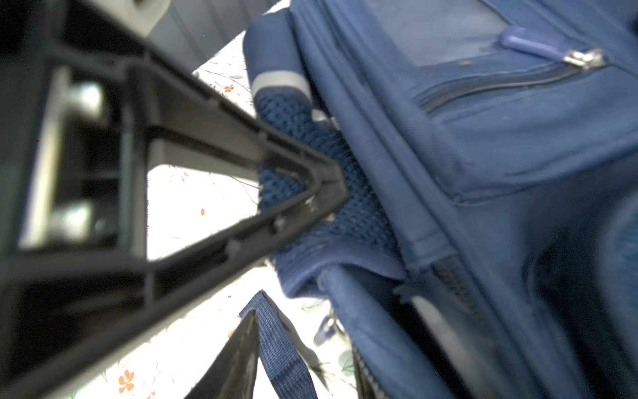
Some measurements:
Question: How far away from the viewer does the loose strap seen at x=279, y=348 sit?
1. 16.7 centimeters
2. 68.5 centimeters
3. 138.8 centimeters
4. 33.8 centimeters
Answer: 1

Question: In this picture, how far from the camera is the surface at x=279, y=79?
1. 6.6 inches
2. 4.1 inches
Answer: 2

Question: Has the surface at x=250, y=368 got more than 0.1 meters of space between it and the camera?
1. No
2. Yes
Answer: 1

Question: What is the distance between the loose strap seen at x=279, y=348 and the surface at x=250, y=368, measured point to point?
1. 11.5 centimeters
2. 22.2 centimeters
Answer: 1

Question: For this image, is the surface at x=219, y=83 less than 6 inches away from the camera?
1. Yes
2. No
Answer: 2

